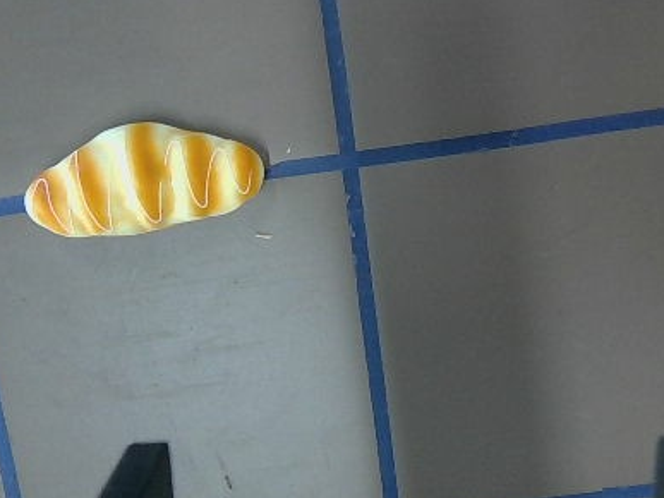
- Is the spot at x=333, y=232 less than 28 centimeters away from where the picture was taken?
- no
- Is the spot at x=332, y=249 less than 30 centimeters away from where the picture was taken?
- no
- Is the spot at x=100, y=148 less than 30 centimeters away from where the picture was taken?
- no
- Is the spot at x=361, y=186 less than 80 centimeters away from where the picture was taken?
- yes
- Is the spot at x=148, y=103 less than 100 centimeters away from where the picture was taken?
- yes
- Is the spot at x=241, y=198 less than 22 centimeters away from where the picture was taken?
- no
